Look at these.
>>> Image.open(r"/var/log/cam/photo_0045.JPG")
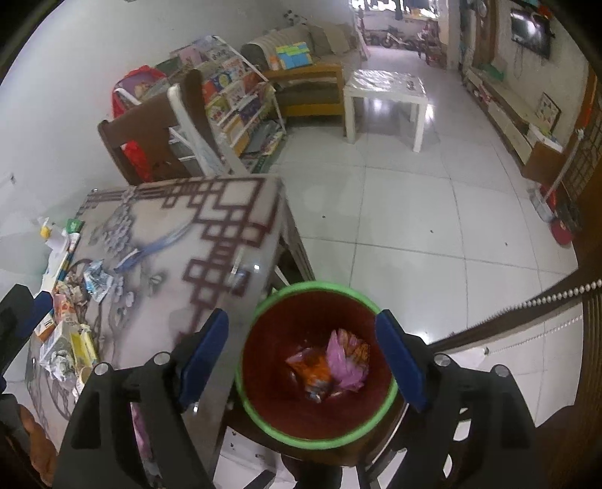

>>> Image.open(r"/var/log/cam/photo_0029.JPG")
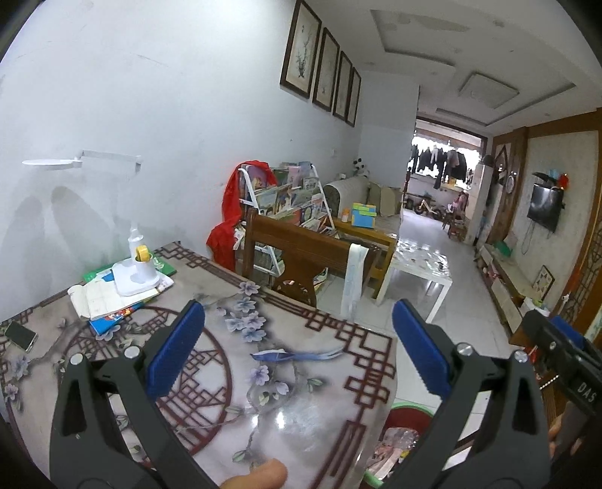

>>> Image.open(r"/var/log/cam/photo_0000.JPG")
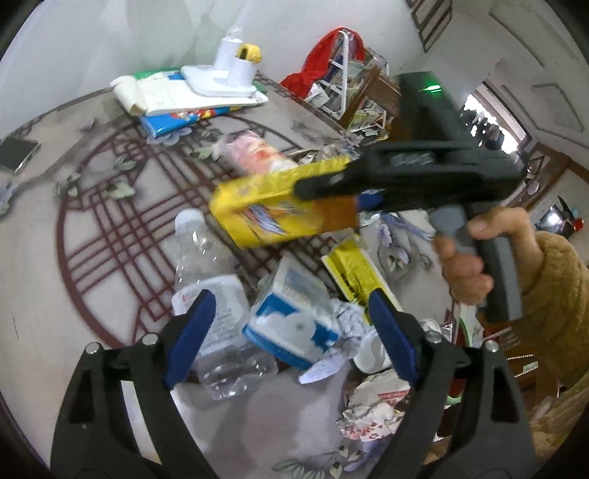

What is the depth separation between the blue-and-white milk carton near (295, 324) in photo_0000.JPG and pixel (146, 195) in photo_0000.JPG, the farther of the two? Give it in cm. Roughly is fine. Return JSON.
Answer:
{"estimate_cm": 9}
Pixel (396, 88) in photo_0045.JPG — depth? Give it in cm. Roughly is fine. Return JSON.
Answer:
{"estimate_cm": 112}
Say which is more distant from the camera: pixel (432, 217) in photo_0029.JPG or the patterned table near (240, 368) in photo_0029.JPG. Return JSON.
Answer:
{"estimate": "pixel (432, 217) in photo_0029.JPG"}
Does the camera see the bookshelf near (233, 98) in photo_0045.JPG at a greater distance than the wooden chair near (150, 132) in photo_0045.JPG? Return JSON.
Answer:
{"estimate": true}
